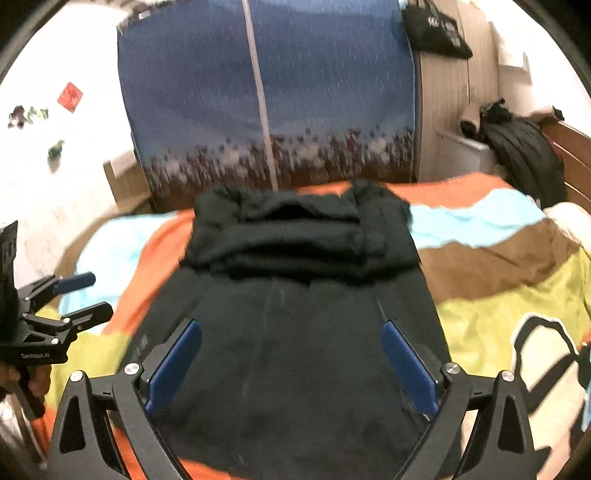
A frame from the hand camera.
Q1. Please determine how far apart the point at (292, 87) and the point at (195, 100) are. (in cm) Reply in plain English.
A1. Between the point at (292, 87) and the point at (195, 100), the distance is 46.0 cm.

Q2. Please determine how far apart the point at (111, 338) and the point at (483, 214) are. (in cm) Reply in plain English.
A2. Between the point at (111, 338) and the point at (483, 214), the distance is 94.9 cm.

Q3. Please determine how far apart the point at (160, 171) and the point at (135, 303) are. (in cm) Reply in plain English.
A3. Between the point at (160, 171) and the point at (135, 303), the distance is 99.8 cm.

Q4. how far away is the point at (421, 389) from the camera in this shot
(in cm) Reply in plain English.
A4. The camera sees the point at (421, 389) at a depth of 6.5 cm.

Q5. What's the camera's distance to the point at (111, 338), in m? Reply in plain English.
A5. The point at (111, 338) has a depth from the camera of 0.312 m.

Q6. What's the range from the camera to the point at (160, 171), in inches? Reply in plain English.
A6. From the viewpoint of this photo, the point at (160, 171) is 42.5 in away.

